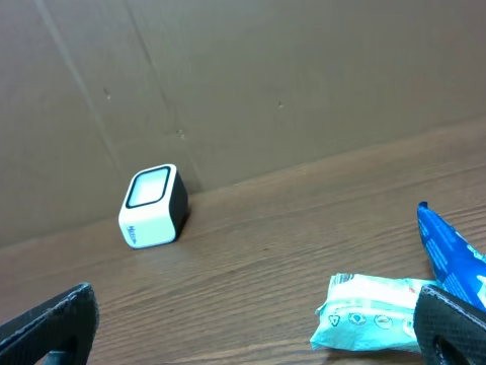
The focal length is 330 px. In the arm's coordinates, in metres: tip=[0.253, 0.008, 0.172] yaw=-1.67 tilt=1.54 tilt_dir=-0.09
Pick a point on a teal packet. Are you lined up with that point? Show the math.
Teal packet: at (366, 312)
Spot straight below the gripper: below the picture
Gap right in the picture ≈ 0.043 m
Gap up in the picture ≈ 0.110 m
Picture right, in the arm's axes = (cos(yaw), sin(yaw)) = (cos(-1.67), sin(-1.67)) = (-0.099, -0.995)
Picture up, in the arm's axes = (-sin(yaw), cos(yaw)) = (0.995, -0.099)
Move = gap right × picture right + gap up × picture up = 0.043 × (-0.099, -0.995) + 0.110 × (0.995, -0.099) = (0.105, -0.054) m
Target = tip + move = (0.253, 0.008) + (0.105, -0.054) = (0.358, -0.046) m
Length of the move = √(0.105² + (-0.054)²) = 0.118 m
Lined up (within 0.02 m)? 0.118 ≥ 0.02, so no
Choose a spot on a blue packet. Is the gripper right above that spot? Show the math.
Blue packet: at (467, 277)
Spot straight below the gripper: below the picture
Gap right in the picture ≈ 0.113 m
Gap up in the picture ≈ 0.102 m
Picture right, in the arm's axes = (cos(yaw), sin(yaw)) = (cos(-1.67), sin(-1.67)) = (-0.099, -0.995)
Picture up, in the arm's axes = (-sin(yaw), cos(yaw)) = (0.995, -0.099)
Move = gap right × picture right + gap up × picture up = 0.113 × (-0.099, -0.995) + 0.102 × (0.995, -0.099) = (0.090, -0.123) m
Target = tip + move = (0.253, 0.008) + (0.090, -0.123) = (0.343, -0.115) m
Length of the move = √(0.090² + (-0.123)²) = 0.152 m
Lined up (within 0.02 m)? 0.152 ≥ 0.02, so no
